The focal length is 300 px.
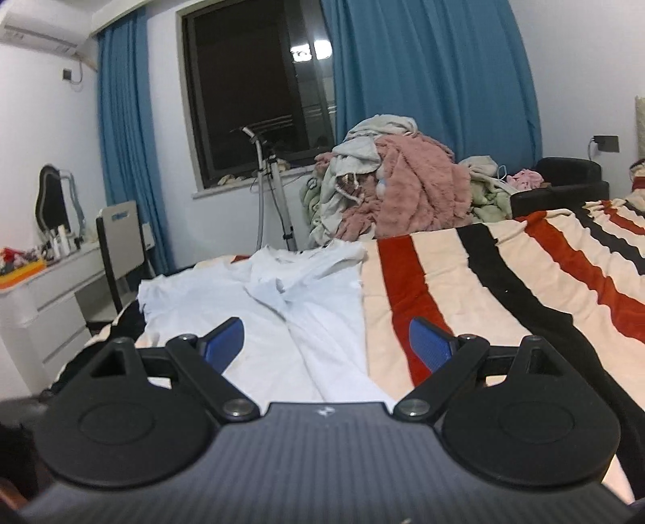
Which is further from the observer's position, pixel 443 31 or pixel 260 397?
pixel 443 31

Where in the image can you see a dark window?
(258, 92)

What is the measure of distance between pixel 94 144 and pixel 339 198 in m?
1.82

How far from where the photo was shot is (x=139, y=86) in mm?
1552

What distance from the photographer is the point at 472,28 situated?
1418 mm

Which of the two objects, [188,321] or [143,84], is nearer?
[188,321]

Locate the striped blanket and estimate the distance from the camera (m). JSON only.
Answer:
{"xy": [504, 302], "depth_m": 0.428}

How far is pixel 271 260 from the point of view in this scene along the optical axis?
2.341ft

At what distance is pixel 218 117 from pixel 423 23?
150.7cm

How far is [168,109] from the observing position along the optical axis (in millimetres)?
1685

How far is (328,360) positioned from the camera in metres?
0.35

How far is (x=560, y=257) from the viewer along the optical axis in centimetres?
49.2

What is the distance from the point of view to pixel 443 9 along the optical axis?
4.558 ft

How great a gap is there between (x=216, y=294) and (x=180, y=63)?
75.01 inches

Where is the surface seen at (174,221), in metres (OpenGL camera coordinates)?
(-1.077, 0.211, -1.895)

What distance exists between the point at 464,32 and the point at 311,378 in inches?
84.43

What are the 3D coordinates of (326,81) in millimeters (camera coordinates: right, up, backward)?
(-16, 1114, -1740)

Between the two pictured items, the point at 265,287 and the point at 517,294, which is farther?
the point at 265,287

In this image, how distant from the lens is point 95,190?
1599 millimetres
